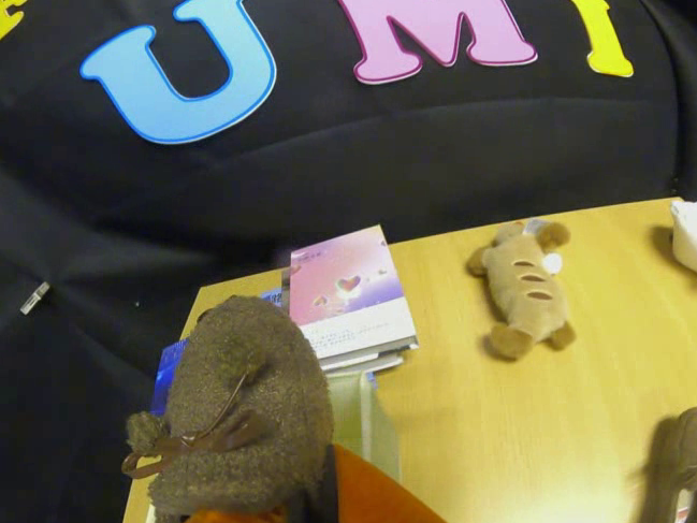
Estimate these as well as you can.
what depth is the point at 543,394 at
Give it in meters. 0.356 m
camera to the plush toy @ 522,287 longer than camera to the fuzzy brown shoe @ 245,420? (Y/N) Y
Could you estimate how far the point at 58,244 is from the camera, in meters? 0.642 m
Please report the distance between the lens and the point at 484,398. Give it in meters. 0.381 m
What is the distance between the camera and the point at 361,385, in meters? 0.273 m
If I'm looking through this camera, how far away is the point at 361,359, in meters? 0.401 m
